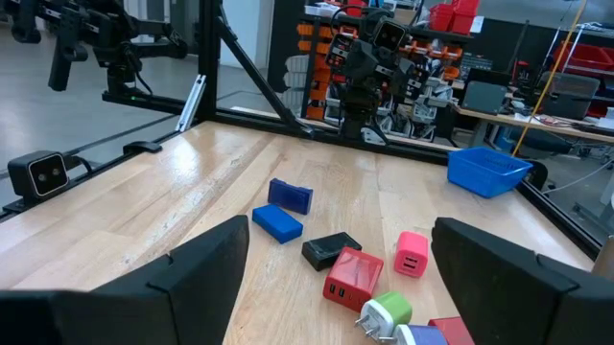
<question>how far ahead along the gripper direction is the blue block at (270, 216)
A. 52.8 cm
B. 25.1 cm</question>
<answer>B.</answer>
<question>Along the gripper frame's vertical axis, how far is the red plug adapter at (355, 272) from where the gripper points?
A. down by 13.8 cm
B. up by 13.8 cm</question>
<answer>A.</answer>
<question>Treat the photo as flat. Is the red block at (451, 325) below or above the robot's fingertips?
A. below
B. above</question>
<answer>A.</answer>
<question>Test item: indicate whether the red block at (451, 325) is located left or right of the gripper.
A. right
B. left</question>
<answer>A.</answer>
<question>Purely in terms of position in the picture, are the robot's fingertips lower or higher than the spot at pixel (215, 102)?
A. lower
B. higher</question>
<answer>A.</answer>
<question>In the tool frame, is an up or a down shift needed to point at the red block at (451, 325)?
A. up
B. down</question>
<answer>B.</answer>
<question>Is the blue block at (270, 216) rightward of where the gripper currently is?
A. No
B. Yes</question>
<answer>A.</answer>
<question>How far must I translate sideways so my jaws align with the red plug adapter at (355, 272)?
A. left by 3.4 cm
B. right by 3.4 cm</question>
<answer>B.</answer>
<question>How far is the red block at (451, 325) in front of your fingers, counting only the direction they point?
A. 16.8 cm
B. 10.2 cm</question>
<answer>B.</answer>
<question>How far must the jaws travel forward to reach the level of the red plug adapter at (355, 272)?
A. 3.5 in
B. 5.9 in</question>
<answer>B.</answer>
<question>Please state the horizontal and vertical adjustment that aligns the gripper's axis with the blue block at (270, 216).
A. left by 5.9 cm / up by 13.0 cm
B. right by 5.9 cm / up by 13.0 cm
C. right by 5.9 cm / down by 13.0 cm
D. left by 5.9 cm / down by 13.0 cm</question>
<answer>D.</answer>
